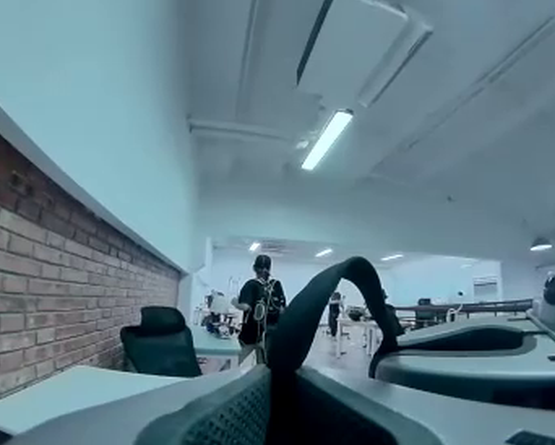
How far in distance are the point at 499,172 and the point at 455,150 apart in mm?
1303

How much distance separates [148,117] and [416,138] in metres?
3.28

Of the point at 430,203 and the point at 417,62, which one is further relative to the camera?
the point at 430,203

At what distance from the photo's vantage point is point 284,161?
3575 mm

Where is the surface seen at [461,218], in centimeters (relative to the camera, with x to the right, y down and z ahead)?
(337.8, -13.8, 389.9)

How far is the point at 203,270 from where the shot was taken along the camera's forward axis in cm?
398.6

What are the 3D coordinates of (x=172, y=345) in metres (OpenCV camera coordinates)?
(-0.657, 0.753, 1.346)

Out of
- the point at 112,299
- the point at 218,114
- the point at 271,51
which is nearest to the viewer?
the point at 112,299

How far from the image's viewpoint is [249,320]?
210.4cm

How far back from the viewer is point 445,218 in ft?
12.77

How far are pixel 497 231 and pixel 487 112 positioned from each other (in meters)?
2.68

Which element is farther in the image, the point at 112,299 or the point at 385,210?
the point at 385,210

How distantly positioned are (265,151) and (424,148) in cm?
233.8

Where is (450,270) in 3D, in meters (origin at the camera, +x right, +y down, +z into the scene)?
(3.711, 0.964, 4.547)

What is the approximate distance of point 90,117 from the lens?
0.70 m

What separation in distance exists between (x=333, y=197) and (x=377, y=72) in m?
2.28

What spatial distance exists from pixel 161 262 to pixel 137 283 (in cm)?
69.0

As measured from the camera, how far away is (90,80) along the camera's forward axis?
25.62 inches

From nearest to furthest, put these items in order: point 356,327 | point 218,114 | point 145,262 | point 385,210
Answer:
point 145,262 → point 218,114 → point 385,210 → point 356,327

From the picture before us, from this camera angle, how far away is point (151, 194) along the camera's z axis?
1.53m

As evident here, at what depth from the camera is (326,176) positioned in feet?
13.11

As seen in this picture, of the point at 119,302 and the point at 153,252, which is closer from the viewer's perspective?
the point at 119,302

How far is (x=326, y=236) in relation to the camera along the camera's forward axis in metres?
3.79
